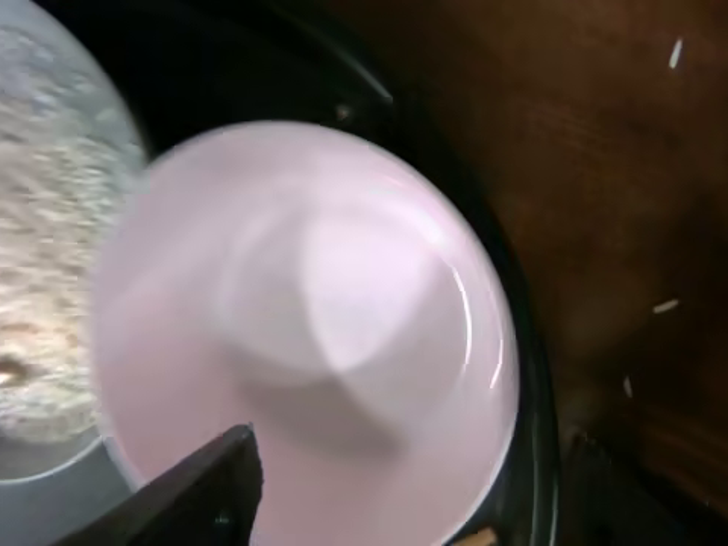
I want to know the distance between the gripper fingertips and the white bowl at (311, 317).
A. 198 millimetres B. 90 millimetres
B. 90 millimetres
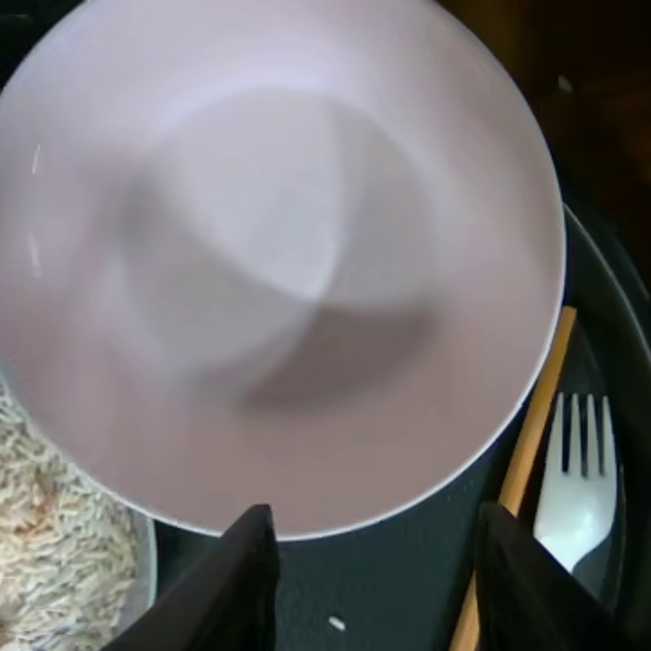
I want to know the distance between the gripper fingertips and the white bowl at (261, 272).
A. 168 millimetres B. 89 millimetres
B. 89 millimetres
